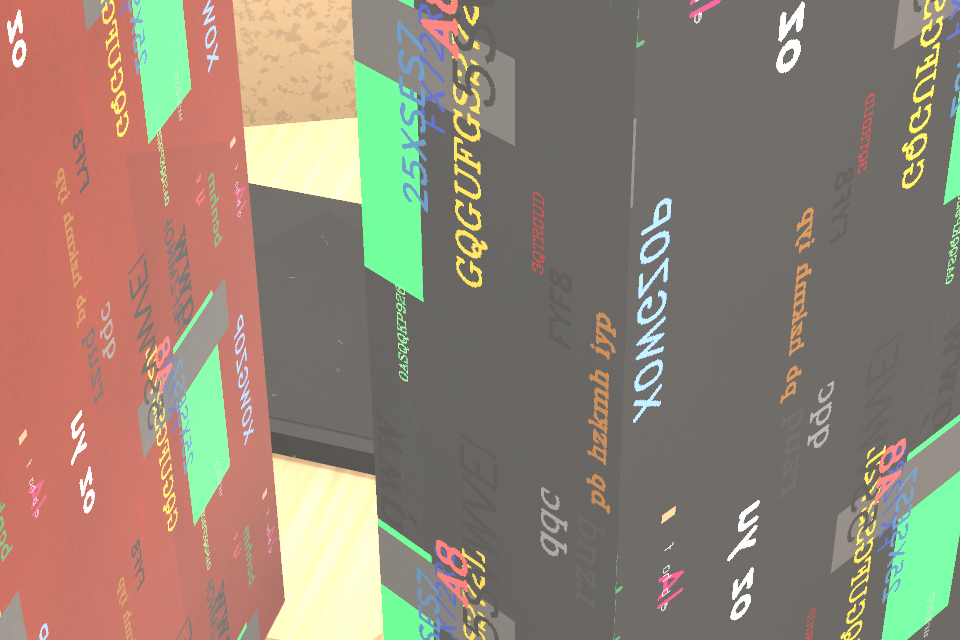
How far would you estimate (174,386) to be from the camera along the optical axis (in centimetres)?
30.7

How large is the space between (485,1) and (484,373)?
0.044m

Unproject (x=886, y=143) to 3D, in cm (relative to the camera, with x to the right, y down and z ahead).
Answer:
(4.2, -1.8, 23.1)

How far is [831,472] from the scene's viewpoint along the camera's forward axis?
256mm

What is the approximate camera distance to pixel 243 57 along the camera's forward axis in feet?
1.574

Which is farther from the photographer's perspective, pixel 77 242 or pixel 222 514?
pixel 222 514

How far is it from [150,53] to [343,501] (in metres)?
0.132

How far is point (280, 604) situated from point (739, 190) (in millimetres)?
177

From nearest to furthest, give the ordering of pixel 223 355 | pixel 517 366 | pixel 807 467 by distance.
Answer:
1. pixel 517 366
2. pixel 807 467
3. pixel 223 355

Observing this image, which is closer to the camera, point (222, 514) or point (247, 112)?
point (222, 514)

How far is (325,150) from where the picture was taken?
0.483 meters

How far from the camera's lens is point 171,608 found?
320 millimetres

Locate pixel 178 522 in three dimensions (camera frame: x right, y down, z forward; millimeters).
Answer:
(-43, 29, 317)

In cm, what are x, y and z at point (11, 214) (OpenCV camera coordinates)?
(-5.2, -1.2, 24.9)

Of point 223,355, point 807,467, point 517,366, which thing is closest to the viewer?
point 517,366

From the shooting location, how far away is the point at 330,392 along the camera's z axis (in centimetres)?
40.4

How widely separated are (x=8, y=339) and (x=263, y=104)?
9.41 inches

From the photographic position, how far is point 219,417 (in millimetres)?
326

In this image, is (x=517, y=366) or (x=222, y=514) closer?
(x=517, y=366)

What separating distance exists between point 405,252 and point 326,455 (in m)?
0.170

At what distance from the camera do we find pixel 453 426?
9.44 inches

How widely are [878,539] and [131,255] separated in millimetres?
100

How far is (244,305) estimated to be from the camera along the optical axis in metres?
0.328
